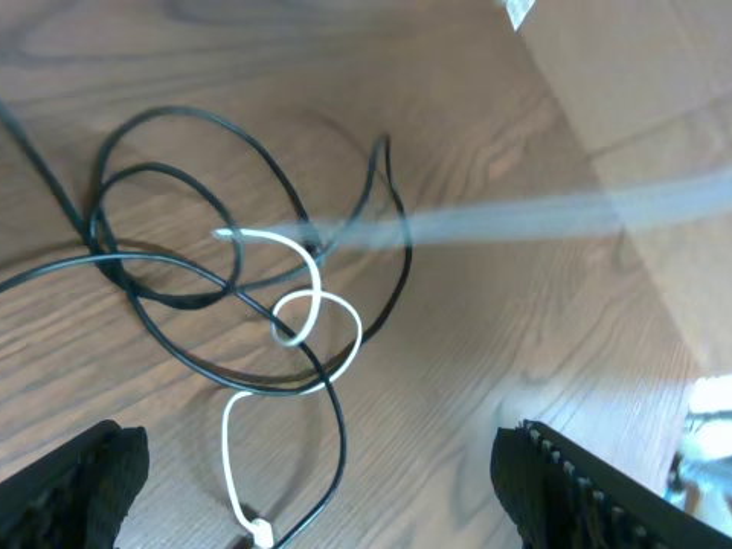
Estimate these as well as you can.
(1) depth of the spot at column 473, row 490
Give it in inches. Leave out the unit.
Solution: 17
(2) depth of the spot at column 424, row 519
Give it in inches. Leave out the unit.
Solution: 16
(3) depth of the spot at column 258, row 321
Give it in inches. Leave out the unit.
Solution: 14
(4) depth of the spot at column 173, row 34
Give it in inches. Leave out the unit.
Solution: 15
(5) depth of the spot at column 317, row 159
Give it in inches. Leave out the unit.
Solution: 17
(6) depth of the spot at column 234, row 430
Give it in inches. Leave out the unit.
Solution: 12
